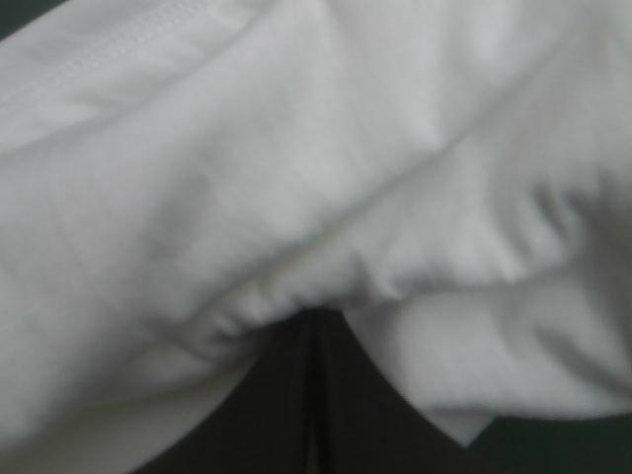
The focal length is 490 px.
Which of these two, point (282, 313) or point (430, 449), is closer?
point (430, 449)

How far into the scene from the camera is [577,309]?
125 mm

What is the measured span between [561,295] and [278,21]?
0.318 feet

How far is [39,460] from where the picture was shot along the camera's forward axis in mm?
114

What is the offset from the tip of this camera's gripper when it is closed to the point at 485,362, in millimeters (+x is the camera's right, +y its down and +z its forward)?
(41, 6, 2)

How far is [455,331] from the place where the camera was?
122 mm

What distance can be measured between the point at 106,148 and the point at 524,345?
0.11 metres

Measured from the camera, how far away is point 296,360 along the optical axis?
0.09m

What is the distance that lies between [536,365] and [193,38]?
0.378 feet

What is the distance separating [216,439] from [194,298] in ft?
0.13

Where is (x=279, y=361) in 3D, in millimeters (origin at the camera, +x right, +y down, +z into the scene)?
(-6, 27, 89)

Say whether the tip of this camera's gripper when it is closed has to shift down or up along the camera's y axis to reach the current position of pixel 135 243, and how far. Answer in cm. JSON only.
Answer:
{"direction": "up", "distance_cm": 2.5}

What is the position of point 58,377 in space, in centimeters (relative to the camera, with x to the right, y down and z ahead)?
(-5.0, 3.3, 9.7)

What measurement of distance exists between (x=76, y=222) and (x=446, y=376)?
9.1 cm

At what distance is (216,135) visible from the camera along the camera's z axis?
10.3 centimetres

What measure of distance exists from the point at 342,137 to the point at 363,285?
0.03 m

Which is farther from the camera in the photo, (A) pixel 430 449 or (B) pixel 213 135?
(B) pixel 213 135

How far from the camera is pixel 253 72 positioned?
106 millimetres

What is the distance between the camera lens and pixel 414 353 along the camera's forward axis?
0.392 feet

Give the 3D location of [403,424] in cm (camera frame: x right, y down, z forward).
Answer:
(1.3, 3.0, 7.0)

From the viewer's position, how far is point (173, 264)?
10.1cm

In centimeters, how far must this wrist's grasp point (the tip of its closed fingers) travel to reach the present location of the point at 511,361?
4.8

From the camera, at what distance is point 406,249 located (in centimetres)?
11.5

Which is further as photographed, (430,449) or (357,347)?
(357,347)

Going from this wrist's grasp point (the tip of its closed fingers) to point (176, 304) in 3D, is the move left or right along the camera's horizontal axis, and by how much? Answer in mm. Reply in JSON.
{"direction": "left", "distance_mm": 30}
